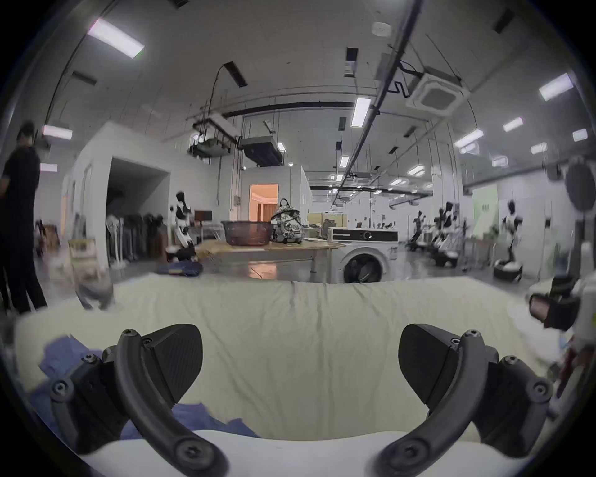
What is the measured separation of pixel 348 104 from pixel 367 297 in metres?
4.263

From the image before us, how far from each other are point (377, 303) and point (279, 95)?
502.7cm

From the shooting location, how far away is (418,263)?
3963 millimetres

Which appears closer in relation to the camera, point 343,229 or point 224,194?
point 343,229

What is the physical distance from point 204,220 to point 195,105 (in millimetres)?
3945

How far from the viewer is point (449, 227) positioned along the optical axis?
321.8 centimetres

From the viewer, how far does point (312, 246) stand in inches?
45.90

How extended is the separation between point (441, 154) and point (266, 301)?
7.644 m

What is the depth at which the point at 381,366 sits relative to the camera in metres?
0.301

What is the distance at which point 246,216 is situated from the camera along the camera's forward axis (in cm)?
662.5

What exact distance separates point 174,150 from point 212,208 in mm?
2465

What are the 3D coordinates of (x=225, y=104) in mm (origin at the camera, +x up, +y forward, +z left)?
(4003, 3994, 2168)

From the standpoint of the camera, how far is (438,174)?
502.5cm

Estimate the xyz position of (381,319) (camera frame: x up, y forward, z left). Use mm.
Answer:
(-268, 507, -278)

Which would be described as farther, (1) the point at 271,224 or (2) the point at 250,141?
(2) the point at 250,141

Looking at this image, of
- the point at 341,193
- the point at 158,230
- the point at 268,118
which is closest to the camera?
the point at 158,230

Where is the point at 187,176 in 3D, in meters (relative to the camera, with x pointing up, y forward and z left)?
(1.963, 4.621, 3.446)

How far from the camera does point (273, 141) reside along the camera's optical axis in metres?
5.023

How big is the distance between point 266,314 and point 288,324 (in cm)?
9.6

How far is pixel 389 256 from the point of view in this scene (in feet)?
4.513

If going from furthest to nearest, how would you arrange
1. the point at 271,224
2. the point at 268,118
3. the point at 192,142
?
the point at 268,118 > the point at 192,142 > the point at 271,224

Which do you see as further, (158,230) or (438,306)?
(158,230)

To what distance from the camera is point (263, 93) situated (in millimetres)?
3680
